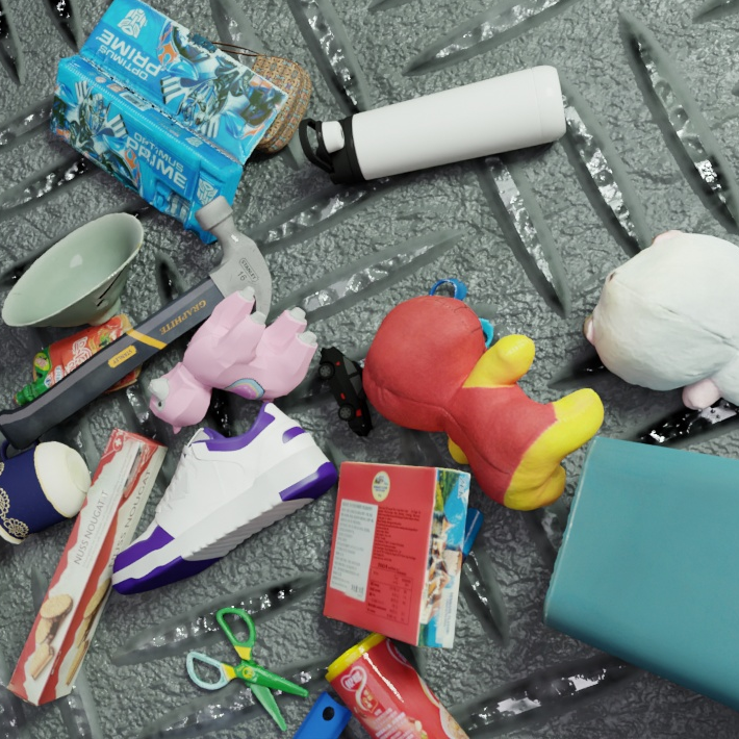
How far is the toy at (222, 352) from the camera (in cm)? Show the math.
Edge pixels: (282, 312), (176, 433)
True span parallel to the image plane ≈ 15.3 cm
Apparent span = sqrt((282 - 176)^2 + (433 - 312)^2) = 161 px
Focal length ≈ 960 px
Distance = focal length * true span / apparent span = 960 * 15.3 / 161 = 91.2 cm
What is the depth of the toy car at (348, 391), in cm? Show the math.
Edge pixels: (322, 348), (368, 434)
True span parallel to the image plane ≈ 9.2 cm
Apparent span = sqrt((368 - 322)^2 + (434 - 348)^2) = 98 px
Distance = focal length * true span / apparent span = 960 * 9.2 / 98 = 90.1 cm
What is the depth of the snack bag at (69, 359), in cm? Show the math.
Edge pixels: (15, 395), (139, 373)
True span parallel to the image plane ≈ 13.3 cm
Apparent span = sqrt((139 - 15)^2 + (395 - 373)^2) = 126 px
Distance = focal length * true span / apparent span = 960 * 13.3 / 126 = 101.3 cm
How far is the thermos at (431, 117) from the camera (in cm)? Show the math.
Edge pixels: (307, 158), (563, 100)
True span parallel to the image plane ≈ 24.4 cm
Apparent span = sqrt((563 - 307)^2 + (158 - 100)^2) = 262 px
Distance = focal length * true span / apparent span = 960 * 24.4 / 262 = 89.4 cm
